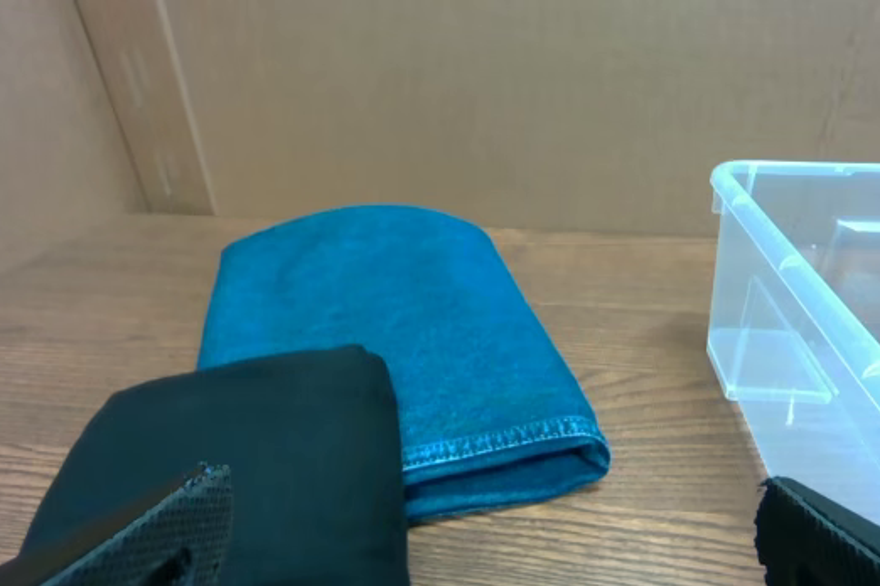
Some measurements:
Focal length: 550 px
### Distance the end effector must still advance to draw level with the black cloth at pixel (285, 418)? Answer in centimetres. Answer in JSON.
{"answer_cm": 12.4}

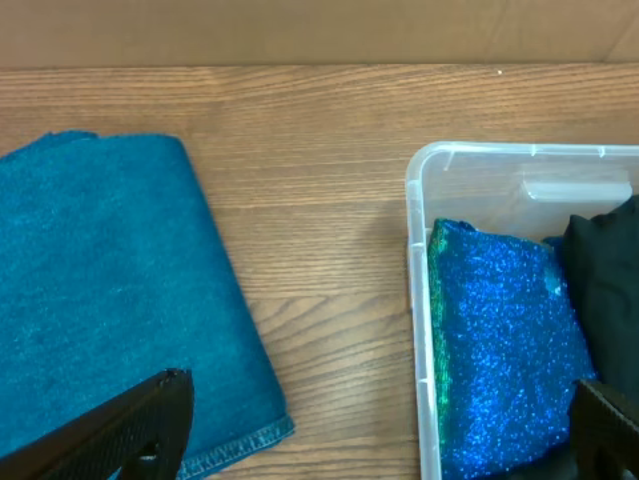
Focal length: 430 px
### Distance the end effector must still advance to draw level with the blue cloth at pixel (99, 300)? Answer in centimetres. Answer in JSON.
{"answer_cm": 19.6}

